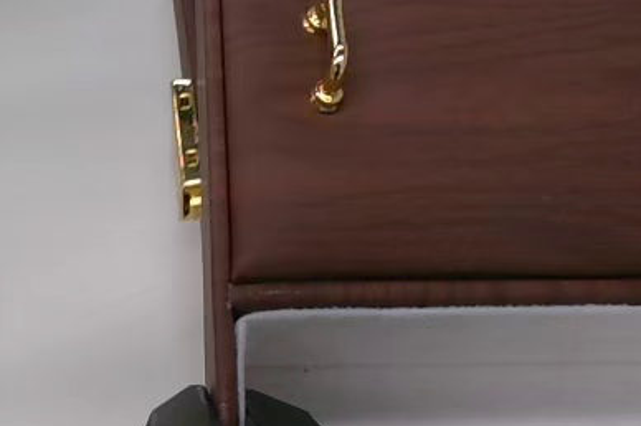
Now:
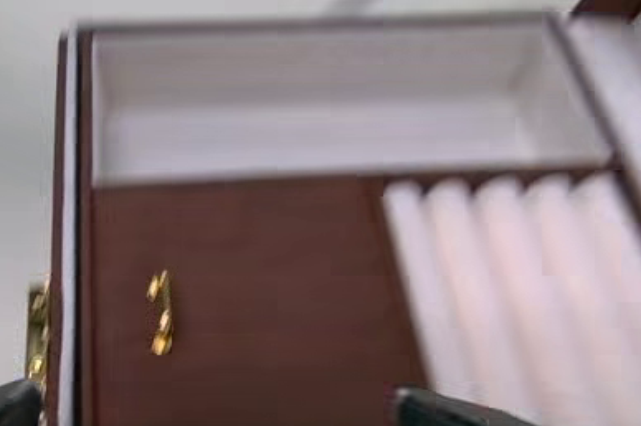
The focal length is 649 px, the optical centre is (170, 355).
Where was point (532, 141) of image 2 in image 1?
out of view
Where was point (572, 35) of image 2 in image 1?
out of view
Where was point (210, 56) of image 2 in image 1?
out of view
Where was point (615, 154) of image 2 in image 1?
out of view
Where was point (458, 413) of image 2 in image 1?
on the gripper
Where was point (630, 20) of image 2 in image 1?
out of view
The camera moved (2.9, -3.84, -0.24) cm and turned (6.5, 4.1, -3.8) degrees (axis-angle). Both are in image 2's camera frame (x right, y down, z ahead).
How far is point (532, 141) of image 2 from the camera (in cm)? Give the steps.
In image 1: out of view, so can't triangulate
Estimated depth ≈ 22.5 cm
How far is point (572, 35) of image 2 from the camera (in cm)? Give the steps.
In image 1: out of view, so can't triangulate
Estimated depth ≈ 21.5 cm
